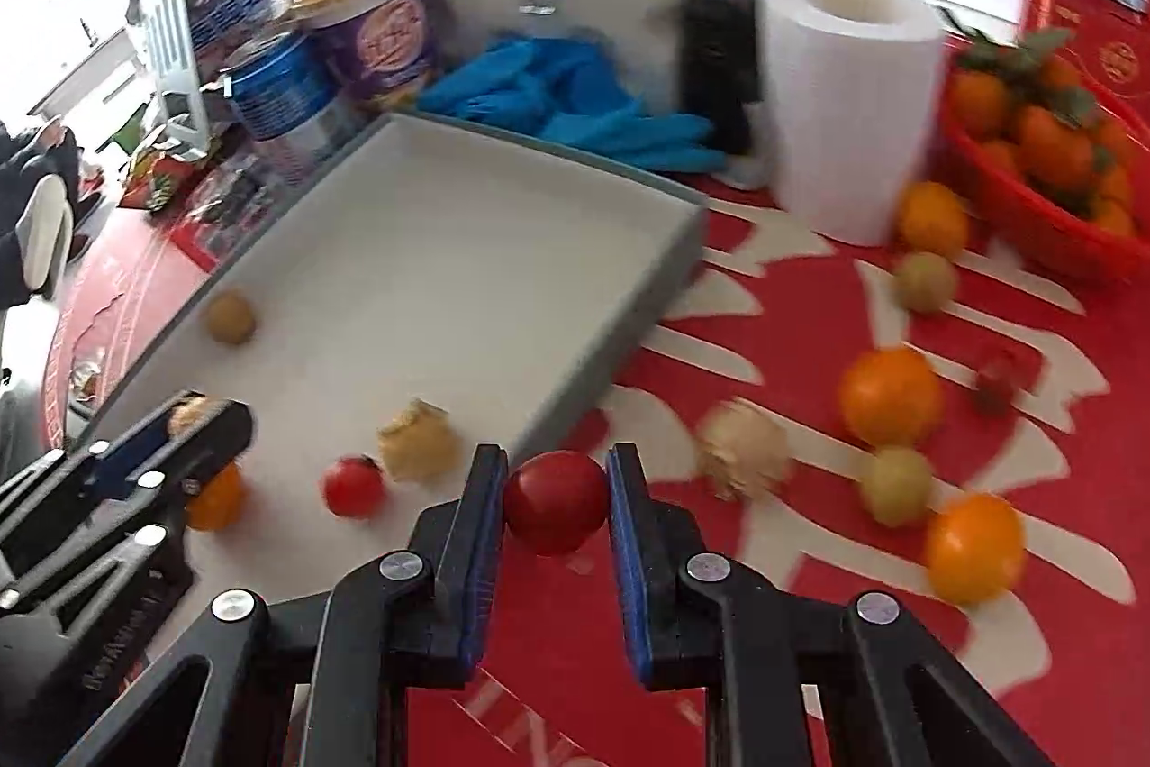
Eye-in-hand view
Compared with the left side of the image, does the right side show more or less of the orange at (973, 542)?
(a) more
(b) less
(a) more

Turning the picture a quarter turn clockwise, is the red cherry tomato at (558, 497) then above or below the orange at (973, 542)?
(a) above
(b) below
(a) above

